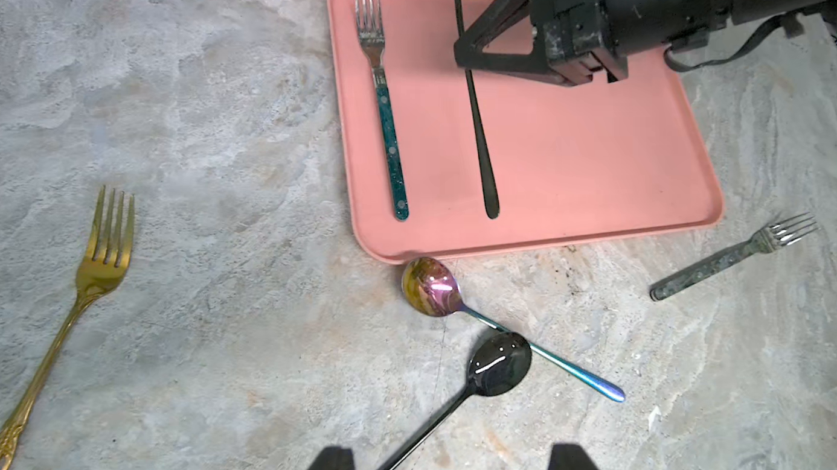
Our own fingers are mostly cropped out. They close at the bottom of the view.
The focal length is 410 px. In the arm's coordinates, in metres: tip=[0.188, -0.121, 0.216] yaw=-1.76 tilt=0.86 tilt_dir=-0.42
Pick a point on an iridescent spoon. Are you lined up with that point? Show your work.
Iridescent spoon: pixel (429, 279)
Where the gripper would land if lowered vertically: (375, 417)
Gap right in the picture ≈ 0.031 m
Gap up in the picture ≈ 0.089 m
Picture right, in the arm's axes = (cos(yaw), sin(yaw)) = (cos(-1.76), sin(-1.76)) = (-0.188, -0.982)
Picture up, in the arm's axes = (-sin(yaw), cos(yaw)) = (0.982, -0.188)
Move = gap right × picture right + gap up × picture up = 0.031 × (-0.188, -0.982) + 0.089 × (0.982, -0.188) = (0.082, -0.047) m
Target = tip + move = (0.188, -0.121) + (0.082, -0.047) = (0.270, -0.168) m
Distance to move = √(0.082² + (-0.047)²) = 0.095 m
Lined up (within 0.02 m)? 0.095 ≥ 0.02, so no
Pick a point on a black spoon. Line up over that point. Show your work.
Black spoon: pixel (501, 362)
Where the gripper would land if lowered vertically: (375, 417)
Gap right in the picture ≈ 0.089 m
Gap up in the picture ≈ 0.035 m
Picture right, in the arm's axes = (cos(yaw), sin(yaw)) = (cos(-1.76), sin(-1.76)) = (-0.188, -0.982)
Picture up, in the arm's axes = (-sin(yaw), cos(yaw)) = (0.982, -0.188)
Move = gap right × picture right + gap up × picture up = 0.089 × (-0.188, -0.982) + 0.035 × (0.982, -0.188) = (0.018, -0.094) m
Target = tip + move = (0.188, -0.121) + (0.018, -0.094) = (0.206, -0.215) m
Distance to move = √(0.018² + (-0.094)²) = 0.096 m
Lined up before the move (within 0.02 m)? 0.096 ≥ 0.02, so no
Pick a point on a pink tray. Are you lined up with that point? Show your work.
Pink tray: pixel (601, 166)
Where the gripper would land if lowered vertically: (375, 417)
Gap right in the picture ≈ 0.210 m
Gap up in the picture ≈ 0.215 m
Picture right, in the arm's axes = (cos(yaw), sin(yaw)) = (cos(-1.76), sin(-1.76)) = (-0.188, -0.982)
Picture up, in the arm's axes = (-sin(yaw), cos(yaw)) = (0.982, -0.188)
Move = gap right × picture right + gap up × picture up = 0.210 × (-0.188, -0.982) + 0.215 × (0.982, -0.188) = (0.172, -0.247) m
Target = tip + move = (0.188, -0.121) + (0.172, -0.247) = (0.360, -0.368) m
Distance to move = √(0.172² + (-0.247)²) = 0.301 m
Lined up (within 0.02 m)? 0.301 ≥ 0.02, so no
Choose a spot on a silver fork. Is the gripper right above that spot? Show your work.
Silver fork: pixel (368, 5)
Where the gripper would land if lowered vertically: (375, 417)
Gap right in the picture ≈ -0.030 m
Gap up in the picture ≈ 0.338 m
Picture right, in the arm's axes = (cos(yaw), sin(yaw)) = (cos(-1.76), sin(-1.76)) = (-0.188, -0.982)
Picture up, in the arm's axes = (-sin(yaw), cos(yaw)) = (0.982, -0.188)
Move = gap right × picture right + gap up × picture up = -0.030 × (-0.188, -0.982) + 0.338 × (0.982, -0.188) = (0.338, -0.034) m
Target = tip + move = (0.188, -0.121) + (0.338, -0.034) = (0.526, -0.155) m
Distance to move = √(0.338² + (-0.034)²) = 0.340 m
Lined up (within 0.02 m)? 0.340 ≥ 0.02, so no
